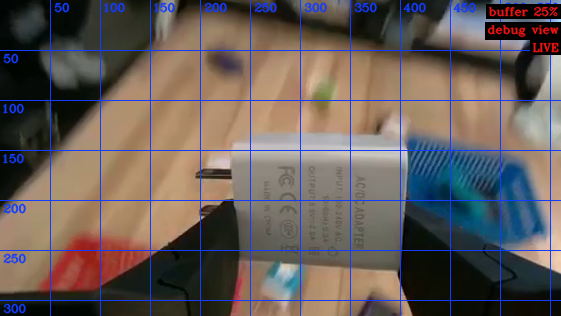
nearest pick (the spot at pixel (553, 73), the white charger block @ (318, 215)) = the white charger block @ (318, 215)
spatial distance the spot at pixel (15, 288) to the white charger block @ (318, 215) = 0.365 metres
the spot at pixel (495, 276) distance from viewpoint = 0.060 metres
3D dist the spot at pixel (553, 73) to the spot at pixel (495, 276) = 0.545 metres
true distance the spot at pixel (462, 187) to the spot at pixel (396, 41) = 0.381 metres
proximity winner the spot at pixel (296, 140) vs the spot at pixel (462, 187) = the spot at pixel (296, 140)
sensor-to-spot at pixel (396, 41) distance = 0.675 metres
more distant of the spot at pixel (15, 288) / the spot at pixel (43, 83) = the spot at pixel (43, 83)
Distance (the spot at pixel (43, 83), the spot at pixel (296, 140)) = 0.563 metres
